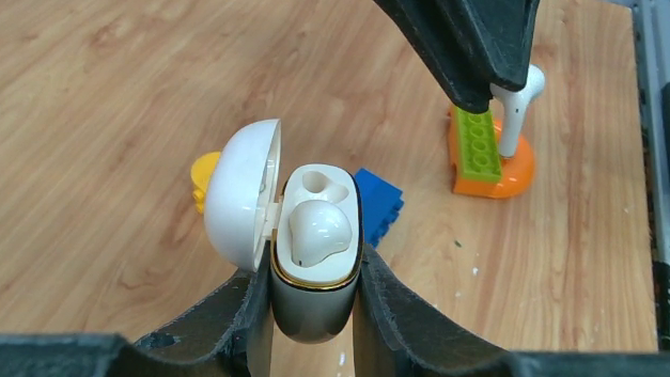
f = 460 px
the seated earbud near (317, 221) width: 1.4 cm
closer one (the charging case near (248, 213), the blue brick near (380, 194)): the charging case
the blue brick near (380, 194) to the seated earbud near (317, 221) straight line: 24.6 cm
